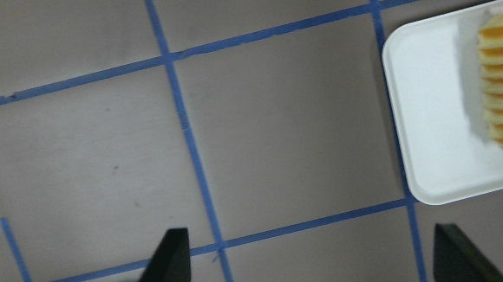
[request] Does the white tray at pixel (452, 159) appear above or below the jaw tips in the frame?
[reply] above
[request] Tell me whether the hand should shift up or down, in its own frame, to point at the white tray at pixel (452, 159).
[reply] down
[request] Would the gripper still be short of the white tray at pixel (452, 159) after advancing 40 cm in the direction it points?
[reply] nope
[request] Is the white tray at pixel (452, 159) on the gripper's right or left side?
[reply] right
